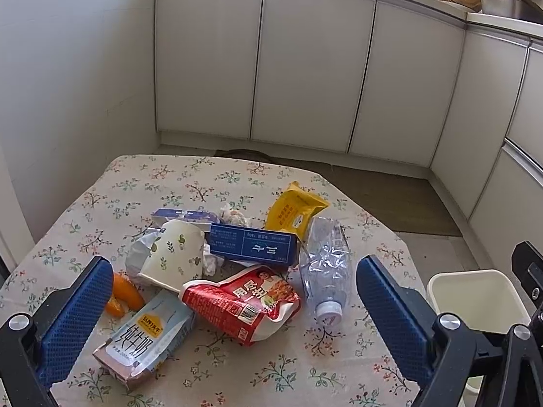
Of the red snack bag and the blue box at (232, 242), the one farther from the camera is the blue box.
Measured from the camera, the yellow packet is 19.1 in away.
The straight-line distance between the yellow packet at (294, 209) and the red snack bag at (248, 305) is 9.4 in.
